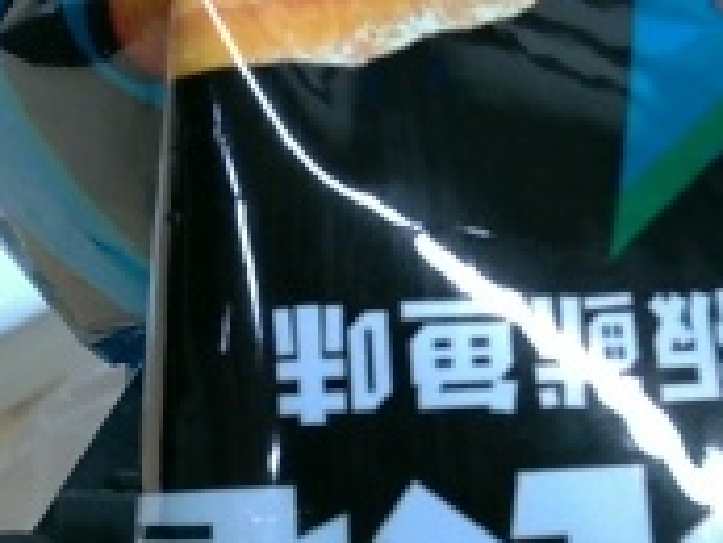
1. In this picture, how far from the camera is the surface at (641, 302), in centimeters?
approximately 6.4 centimeters
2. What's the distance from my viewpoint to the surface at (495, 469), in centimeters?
approximately 6.1 centimeters
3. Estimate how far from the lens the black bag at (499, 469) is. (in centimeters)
approximately 6.1 centimeters
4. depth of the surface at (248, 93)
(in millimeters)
approximately 67 millimeters
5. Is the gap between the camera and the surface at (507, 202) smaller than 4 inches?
yes
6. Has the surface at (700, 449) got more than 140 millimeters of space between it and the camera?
no
